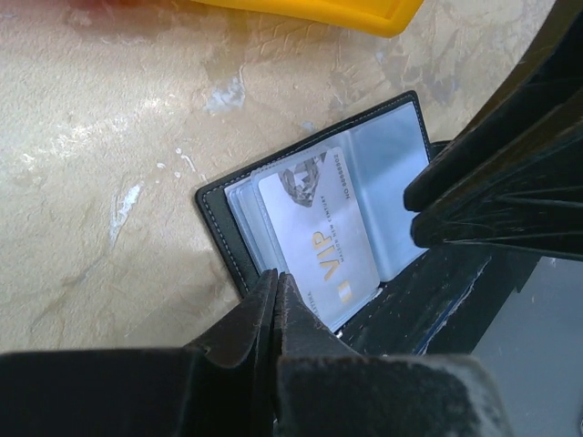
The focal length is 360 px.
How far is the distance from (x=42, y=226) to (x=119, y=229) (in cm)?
2.5

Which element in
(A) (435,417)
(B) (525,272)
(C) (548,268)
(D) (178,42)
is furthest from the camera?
(C) (548,268)

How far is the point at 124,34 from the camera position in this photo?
0.451 ft

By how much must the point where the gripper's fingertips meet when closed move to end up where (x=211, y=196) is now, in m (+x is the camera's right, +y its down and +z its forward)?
(-0.029, -0.035, 0.007)

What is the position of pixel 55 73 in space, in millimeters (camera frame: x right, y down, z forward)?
(-87, -53, 125)

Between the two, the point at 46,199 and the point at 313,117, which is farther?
the point at 313,117

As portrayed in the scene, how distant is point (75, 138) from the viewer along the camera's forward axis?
0.425 feet

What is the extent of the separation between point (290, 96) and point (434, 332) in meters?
0.19

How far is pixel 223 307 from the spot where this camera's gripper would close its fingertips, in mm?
36

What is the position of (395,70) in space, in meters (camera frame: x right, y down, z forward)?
(0.064, -0.098, 0.230)

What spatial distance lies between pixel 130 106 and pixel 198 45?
0.137ft

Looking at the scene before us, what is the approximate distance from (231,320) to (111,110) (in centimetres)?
9.8

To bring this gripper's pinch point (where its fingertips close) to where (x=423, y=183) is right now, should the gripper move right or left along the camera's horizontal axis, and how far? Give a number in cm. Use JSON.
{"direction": "right", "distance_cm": 6.5}

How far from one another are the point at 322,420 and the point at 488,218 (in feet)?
0.42

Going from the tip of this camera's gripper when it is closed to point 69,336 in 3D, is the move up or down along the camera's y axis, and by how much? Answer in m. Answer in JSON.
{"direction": "down", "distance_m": 0.018}

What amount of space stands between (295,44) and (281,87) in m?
0.03

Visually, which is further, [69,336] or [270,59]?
[270,59]

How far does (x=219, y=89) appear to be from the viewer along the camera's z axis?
6.33 inches

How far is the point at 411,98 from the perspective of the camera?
0.724ft

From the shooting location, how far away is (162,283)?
0.15 metres

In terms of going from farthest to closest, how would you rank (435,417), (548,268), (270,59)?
1. (548,268)
2. (270,59)
3. (435,417)

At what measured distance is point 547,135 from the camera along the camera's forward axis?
11.2 cm

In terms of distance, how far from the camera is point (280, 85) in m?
0.18

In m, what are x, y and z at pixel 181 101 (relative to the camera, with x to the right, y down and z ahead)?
(-0.050, -0.051, 0.151)

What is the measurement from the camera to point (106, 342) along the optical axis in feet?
0.45

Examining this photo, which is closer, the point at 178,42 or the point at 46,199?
the point at 46,199

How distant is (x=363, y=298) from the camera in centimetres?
20.2
